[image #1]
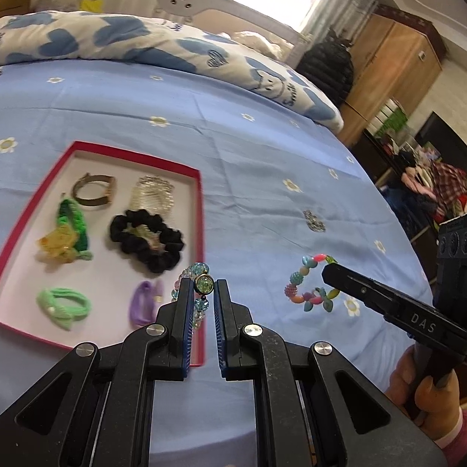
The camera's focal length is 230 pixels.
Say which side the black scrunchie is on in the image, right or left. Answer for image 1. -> left
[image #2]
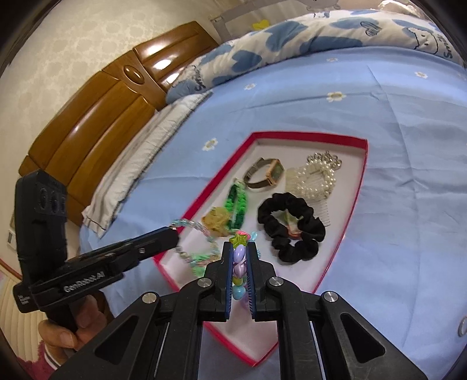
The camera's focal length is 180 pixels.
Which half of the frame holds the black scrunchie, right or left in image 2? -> right
